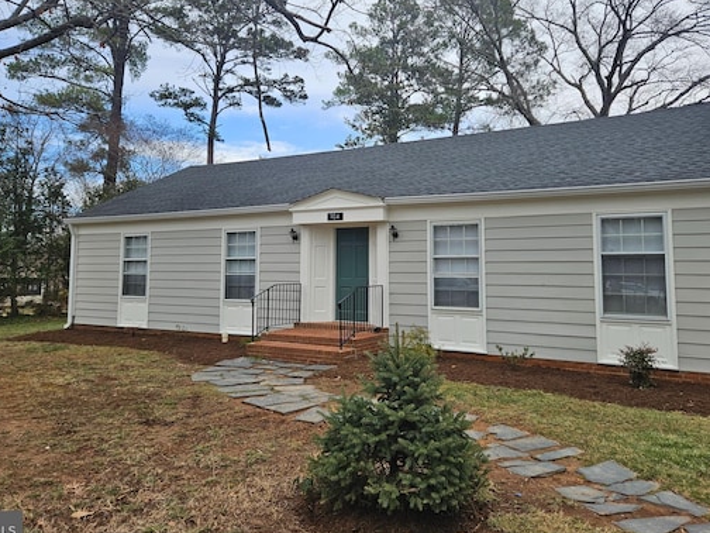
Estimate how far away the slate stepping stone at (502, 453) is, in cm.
445.9
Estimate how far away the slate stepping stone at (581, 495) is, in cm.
361.9
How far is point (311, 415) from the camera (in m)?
5.50
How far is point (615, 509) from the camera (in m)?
3.41
